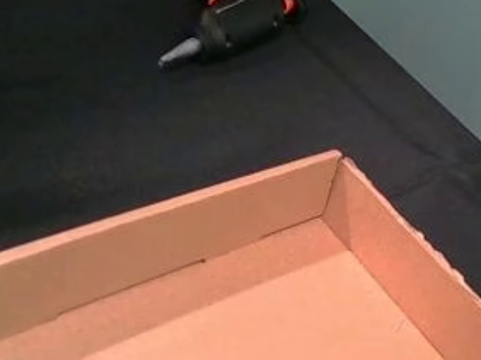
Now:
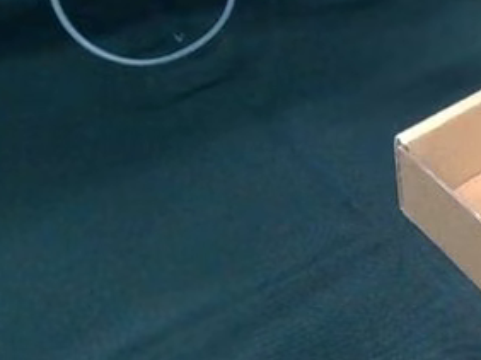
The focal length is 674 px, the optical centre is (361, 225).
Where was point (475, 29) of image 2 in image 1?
[66, 155]
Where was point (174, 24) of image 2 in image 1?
out of view
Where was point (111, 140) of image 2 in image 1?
out of view
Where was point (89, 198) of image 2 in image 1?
out of view
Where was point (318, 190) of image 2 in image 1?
out of view
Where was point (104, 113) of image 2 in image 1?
out of view
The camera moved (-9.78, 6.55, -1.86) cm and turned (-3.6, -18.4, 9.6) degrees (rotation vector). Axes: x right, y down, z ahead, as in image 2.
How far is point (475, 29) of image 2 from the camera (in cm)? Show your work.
In image 1: (66, 155)
Lens distortion: small
Without the rotation = (66, 155) rotated by (3.6, 18.4, -9.6) degrees = (287, 149)
Parallax in x = 287 - 475 = -188 px
Pixels from centre = 287 - 361 = -74 px
Depth = (focal length * move right - pixels from centre * move ahead) / parallax = (674 * (-9.78) - (-74) * (-1.86)) / (-188) = (-6591.72 - 137.64) / (-188) = -6729.36 / (-188) = 35.8 cm
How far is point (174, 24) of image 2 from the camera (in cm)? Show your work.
In image 1: out of view, so can't triangulate
Estimated depth ~ 37.3 cm
